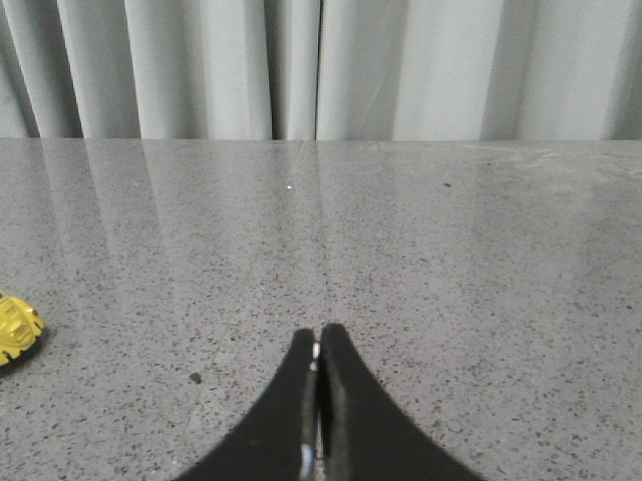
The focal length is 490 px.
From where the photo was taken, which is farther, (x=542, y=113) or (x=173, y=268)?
(x=542, y=113)

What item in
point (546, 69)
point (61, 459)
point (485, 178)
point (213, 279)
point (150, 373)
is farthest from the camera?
point (546, 69)

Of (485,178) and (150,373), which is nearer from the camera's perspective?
(150,373)

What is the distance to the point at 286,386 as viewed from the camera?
8.6cm

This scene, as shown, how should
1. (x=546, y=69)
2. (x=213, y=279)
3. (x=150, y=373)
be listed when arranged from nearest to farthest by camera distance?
(x=150, y=373) → (x=213, y=279) → (x=546, y=69)

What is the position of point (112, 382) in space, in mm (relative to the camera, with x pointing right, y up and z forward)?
(-100, -75, 242)

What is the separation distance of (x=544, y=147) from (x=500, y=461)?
0.530 metres

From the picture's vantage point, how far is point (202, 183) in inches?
20.37

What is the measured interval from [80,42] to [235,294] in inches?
20.82

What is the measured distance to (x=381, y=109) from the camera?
69.9 centimetres

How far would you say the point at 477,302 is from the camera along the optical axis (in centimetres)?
30.5

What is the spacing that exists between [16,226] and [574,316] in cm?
42.4

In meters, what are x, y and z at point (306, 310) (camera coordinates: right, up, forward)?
(-0.007, -0.049, 0.298)

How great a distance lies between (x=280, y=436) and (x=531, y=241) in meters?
0.357

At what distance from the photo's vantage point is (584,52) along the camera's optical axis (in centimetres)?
62.9

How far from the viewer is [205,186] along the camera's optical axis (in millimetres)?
507

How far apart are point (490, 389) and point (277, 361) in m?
0.104

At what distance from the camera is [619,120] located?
662mm

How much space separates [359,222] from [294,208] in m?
0.066

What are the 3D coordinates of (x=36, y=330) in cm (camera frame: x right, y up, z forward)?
(-15.0, -5.4, 26.5)

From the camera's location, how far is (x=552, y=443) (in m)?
0.206

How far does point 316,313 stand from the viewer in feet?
0.966

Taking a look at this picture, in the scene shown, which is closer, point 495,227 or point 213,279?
point 213,279
